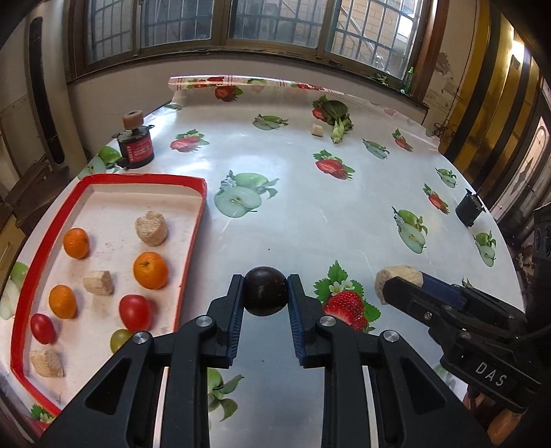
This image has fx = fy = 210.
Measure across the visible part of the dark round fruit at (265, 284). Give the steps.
Real size ≈ 2.9 cm
Endpoints: (265, 266), (265, 316)
Size in pixels = 316 − 266 = 50 px
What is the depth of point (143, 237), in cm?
18.7
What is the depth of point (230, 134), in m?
0.385
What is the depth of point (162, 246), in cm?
21.0
